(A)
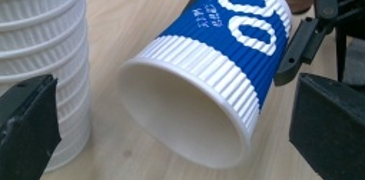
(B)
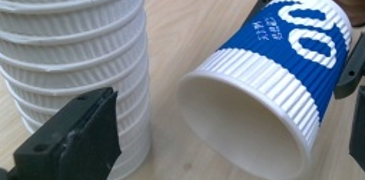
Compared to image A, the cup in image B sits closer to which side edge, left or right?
Right.
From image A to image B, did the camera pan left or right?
Left.
